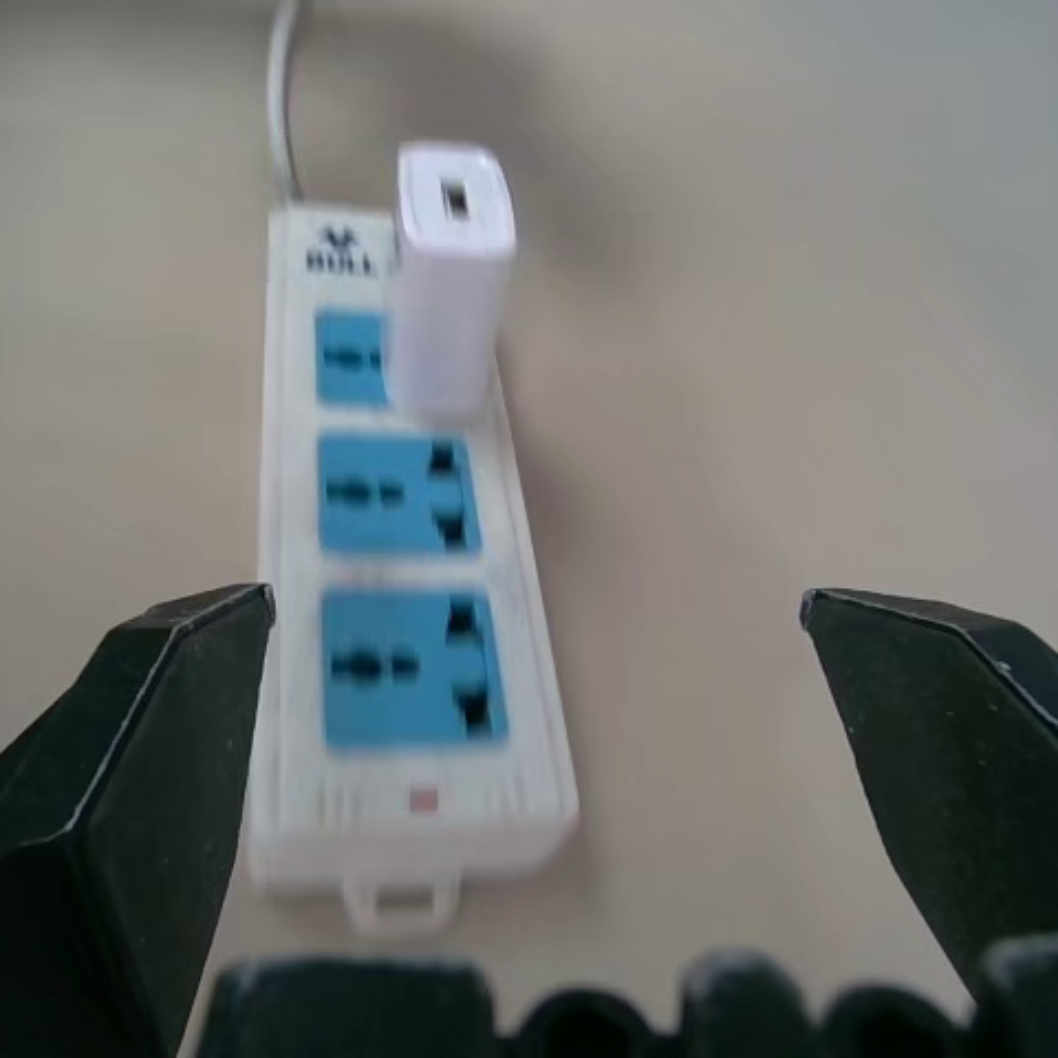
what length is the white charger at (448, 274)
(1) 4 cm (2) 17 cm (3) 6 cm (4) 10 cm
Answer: 3
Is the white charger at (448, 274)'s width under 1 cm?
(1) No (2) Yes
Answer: 1
